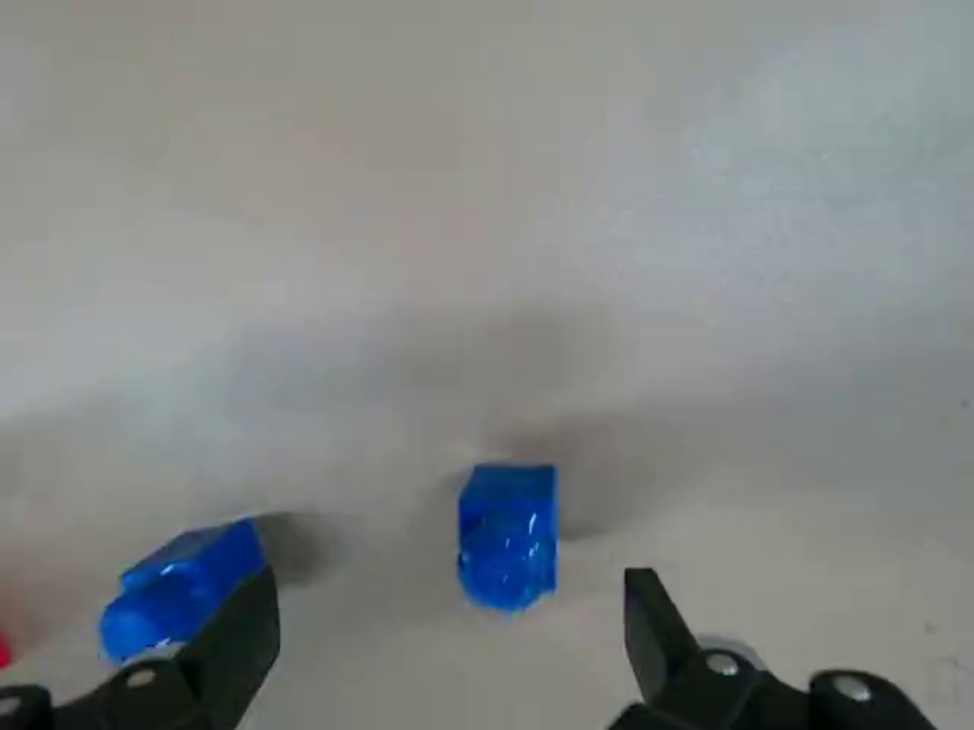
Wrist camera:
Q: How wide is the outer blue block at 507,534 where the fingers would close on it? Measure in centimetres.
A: 3.2 cm
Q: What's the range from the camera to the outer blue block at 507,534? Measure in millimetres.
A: 179 mm
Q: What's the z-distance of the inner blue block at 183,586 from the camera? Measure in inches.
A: 7.9 in
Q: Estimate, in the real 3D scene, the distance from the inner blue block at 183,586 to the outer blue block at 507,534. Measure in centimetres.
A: 11.5 cm
